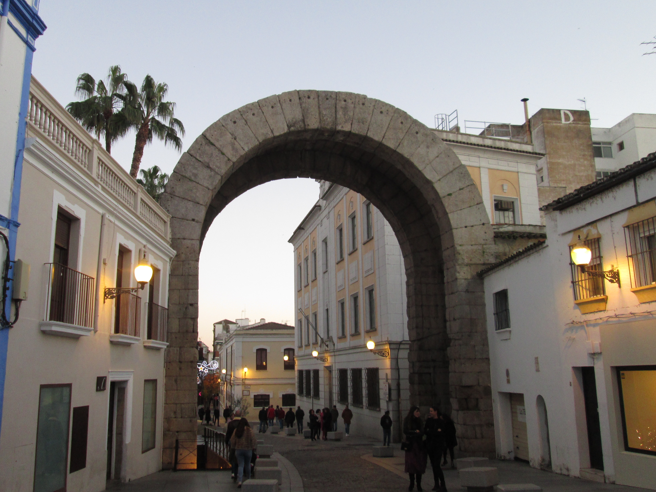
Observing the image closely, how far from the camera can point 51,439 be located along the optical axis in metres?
7.70

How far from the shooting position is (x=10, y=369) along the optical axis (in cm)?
671

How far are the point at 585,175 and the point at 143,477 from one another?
97.3ft

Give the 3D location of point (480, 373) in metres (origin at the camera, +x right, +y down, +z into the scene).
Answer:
(3.90, 3.25, 15.54)

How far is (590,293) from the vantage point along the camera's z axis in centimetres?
1085

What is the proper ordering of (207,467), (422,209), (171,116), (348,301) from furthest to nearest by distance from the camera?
(348,301)
(171,116)
(422,209)
(207,467)

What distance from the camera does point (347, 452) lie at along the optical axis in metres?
18.3

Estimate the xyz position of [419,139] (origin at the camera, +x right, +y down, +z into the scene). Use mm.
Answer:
(2510, -2957, 16526)

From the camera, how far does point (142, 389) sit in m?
11.9

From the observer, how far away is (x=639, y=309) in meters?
9.55

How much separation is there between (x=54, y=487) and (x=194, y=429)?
606cm

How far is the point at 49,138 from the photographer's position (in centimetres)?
763

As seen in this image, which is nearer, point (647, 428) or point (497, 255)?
point (647, 428)

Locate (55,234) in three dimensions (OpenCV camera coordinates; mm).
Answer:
(-3718, -153, 8029)

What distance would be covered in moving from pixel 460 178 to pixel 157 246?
834cm

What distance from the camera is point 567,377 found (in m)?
11.6

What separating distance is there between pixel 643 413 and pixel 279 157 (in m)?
12.2

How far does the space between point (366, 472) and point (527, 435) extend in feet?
12.3

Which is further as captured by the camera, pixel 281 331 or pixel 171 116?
pixel 281 331

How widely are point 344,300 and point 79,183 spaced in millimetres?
20608

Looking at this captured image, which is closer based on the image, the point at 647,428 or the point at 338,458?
the point at 647,428

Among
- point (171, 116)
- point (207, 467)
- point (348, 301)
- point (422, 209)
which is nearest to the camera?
point (207, 467)

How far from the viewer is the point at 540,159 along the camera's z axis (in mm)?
30937
